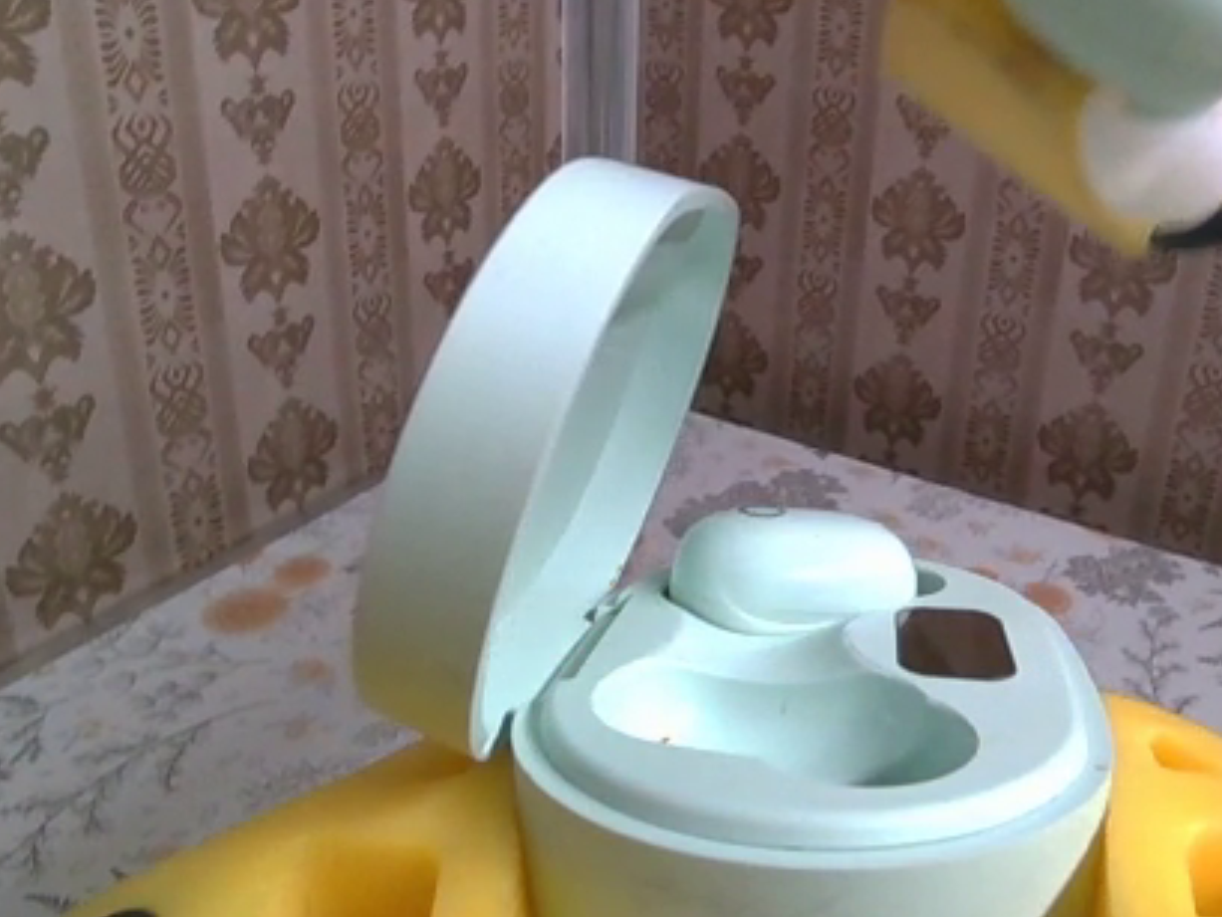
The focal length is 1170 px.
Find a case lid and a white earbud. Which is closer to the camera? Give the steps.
Case lid: pixel (569, 365), depth ≈ 6.1 cm
White earbud: pixel (760, 569), depth ≈ 8.5 cm
Compare the depths: 6.1 < 8.5
Closer: case lid
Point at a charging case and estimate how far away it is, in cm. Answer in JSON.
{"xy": [814, 837], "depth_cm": 6.0}
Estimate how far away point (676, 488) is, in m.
0.751
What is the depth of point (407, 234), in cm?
75.9
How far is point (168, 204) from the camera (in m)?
0.600
